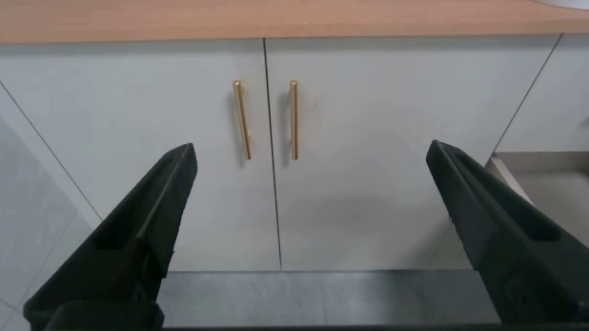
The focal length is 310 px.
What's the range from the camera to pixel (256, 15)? around 16.4 inches
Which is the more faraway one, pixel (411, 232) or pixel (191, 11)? pixel (411, 232)
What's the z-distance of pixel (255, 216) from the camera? around 27.9 inches
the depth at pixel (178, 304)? around 36.9 inches
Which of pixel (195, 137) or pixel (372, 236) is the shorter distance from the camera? pixel (195, 137)
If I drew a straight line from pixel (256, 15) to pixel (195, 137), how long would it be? around 9.1 inches
